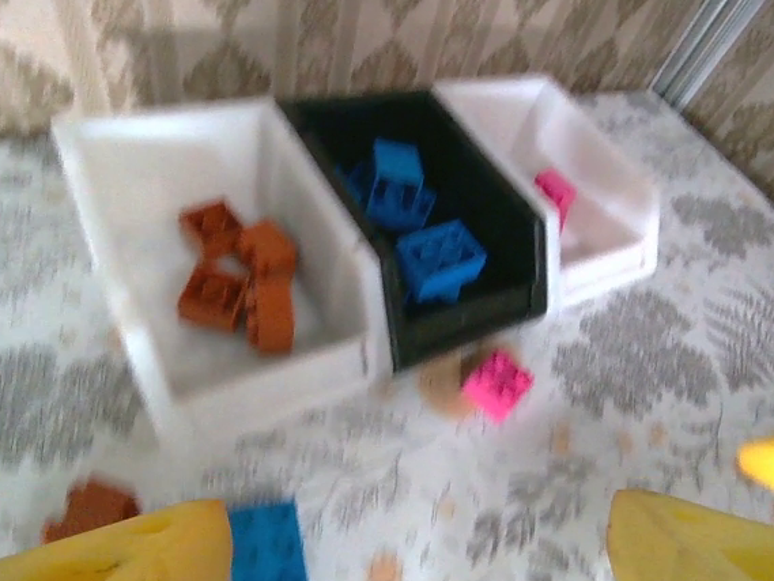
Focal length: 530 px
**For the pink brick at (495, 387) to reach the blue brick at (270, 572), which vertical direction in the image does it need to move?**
down

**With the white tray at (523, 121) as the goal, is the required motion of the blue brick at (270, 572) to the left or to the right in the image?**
right

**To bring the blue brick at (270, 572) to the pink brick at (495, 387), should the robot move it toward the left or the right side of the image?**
right

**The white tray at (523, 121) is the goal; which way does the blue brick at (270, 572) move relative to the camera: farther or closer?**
farther

